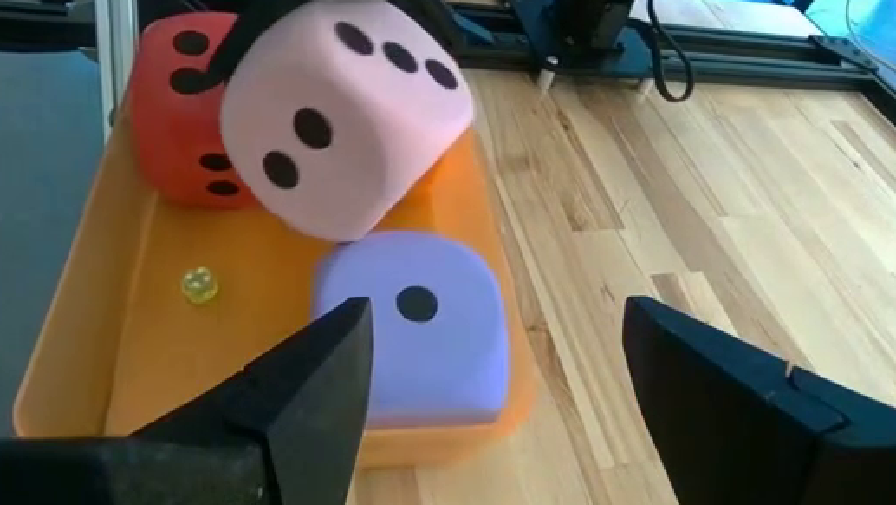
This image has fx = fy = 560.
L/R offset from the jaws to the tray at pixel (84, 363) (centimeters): left by 16.9
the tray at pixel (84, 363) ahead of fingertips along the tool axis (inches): 4.0
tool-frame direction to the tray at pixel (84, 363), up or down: down
